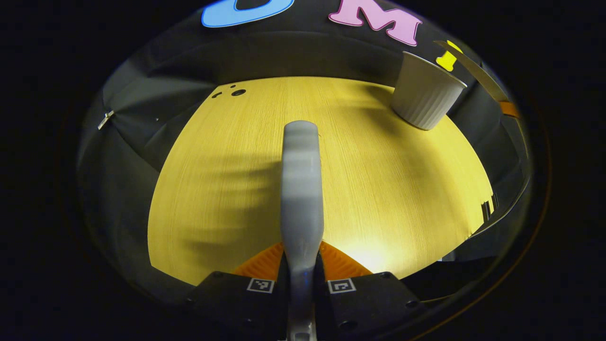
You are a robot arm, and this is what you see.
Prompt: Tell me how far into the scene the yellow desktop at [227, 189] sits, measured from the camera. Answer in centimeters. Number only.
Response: 24.4

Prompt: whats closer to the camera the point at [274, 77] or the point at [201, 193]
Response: point at [201, 193]

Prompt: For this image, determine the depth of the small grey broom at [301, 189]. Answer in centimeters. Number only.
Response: 11.0

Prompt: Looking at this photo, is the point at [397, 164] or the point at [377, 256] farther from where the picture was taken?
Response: point at [397, 164]

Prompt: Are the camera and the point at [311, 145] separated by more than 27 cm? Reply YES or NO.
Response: NO

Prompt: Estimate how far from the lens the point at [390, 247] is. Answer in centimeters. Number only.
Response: 19.1

